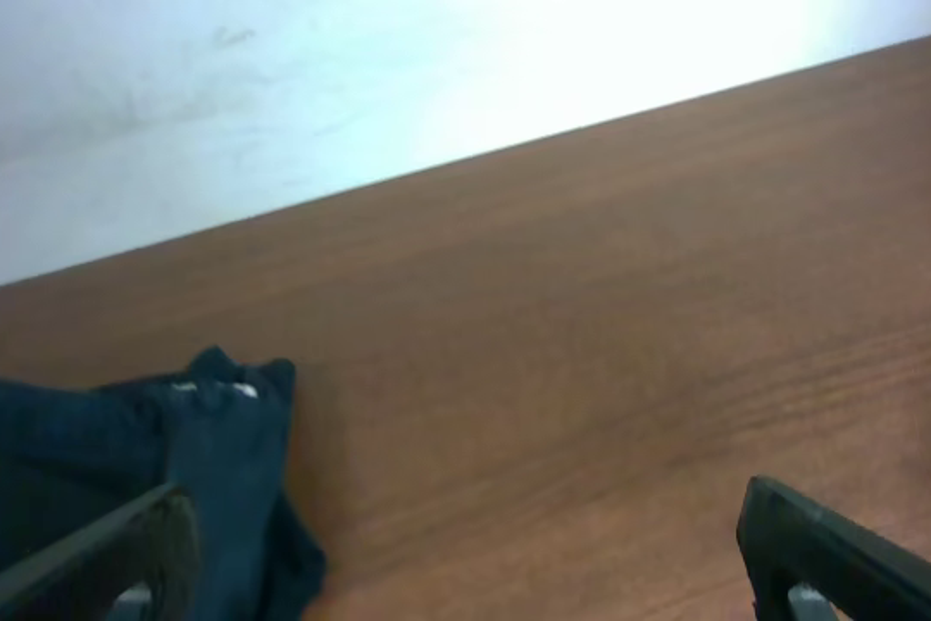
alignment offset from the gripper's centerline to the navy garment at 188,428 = 155mm to the left, 120mm down
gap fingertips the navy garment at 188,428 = 263mm
